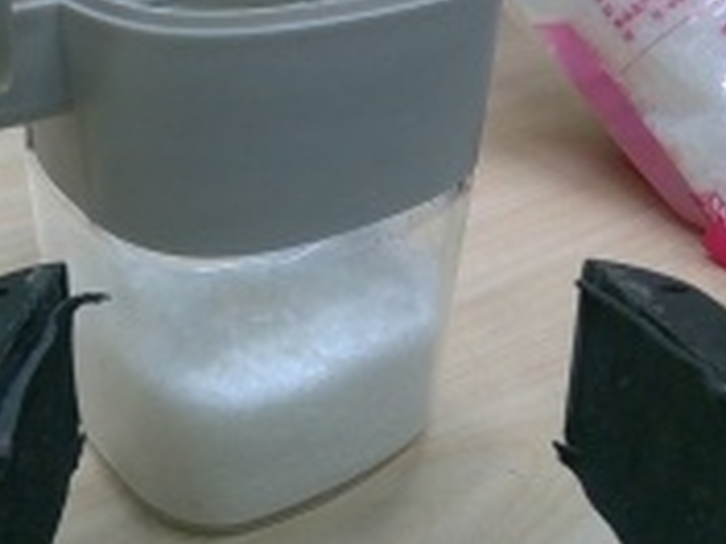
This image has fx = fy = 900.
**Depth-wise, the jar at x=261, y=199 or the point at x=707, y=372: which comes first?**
the point at x=707, y=372

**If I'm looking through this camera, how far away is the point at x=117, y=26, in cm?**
11.4 cm

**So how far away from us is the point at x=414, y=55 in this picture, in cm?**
13.2 cm

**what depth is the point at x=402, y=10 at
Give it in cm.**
12.7 cm

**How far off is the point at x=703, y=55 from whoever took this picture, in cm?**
26.7 cm

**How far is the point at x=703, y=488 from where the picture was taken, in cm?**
8.2 cm

